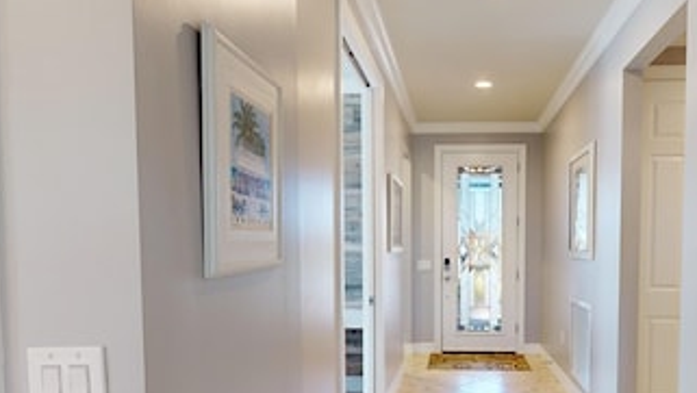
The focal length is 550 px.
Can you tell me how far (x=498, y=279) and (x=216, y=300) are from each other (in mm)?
5145

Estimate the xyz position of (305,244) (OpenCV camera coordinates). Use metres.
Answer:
(-0.13, 0.18, 1.98)

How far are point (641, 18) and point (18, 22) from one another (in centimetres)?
266

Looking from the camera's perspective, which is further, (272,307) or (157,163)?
(272,307)

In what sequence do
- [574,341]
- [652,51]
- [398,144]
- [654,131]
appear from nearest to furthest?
1. [652,51]
2. [654,131]
3. [574,341]
4. [398,144]

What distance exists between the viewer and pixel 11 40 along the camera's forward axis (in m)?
0.96

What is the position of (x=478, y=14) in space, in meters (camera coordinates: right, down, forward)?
(0.77, -1.02, 3.18)

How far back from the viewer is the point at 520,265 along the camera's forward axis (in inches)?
227

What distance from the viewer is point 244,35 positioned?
1.37 meters

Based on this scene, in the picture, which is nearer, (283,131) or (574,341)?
(283,131)

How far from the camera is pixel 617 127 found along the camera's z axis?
9.94 ft

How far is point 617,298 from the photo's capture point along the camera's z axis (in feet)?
9.55

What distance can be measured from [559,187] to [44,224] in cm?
461

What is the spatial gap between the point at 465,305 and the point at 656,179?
3053 mm

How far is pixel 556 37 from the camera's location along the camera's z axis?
11.4ft

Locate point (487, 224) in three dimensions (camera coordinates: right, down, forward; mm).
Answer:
(1577, 321, 5923)

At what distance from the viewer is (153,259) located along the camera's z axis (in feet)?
3.06

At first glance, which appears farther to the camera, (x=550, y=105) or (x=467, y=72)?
(x=550, y=105)

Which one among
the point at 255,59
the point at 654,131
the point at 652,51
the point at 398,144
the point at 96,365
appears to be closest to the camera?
the point at 96,365

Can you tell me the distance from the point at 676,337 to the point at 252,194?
300 centimetres

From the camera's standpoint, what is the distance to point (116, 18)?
3.05ft

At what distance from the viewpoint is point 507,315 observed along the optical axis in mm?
5767

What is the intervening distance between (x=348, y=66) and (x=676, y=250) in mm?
2290
